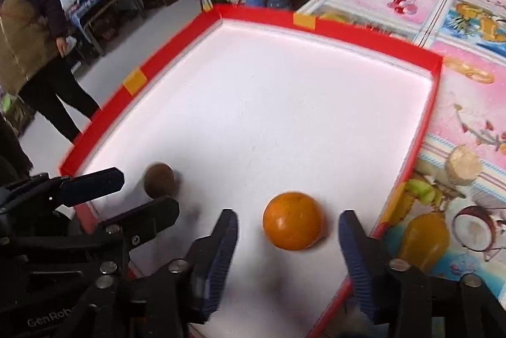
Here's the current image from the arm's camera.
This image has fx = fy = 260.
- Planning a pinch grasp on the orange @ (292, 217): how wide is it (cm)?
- 3.2 cm
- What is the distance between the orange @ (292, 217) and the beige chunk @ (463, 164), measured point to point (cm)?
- 11.4 cm
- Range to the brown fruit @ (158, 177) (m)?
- 0.164 m
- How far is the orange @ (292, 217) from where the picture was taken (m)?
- 0.127 m
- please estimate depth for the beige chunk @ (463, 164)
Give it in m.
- 0.138 m
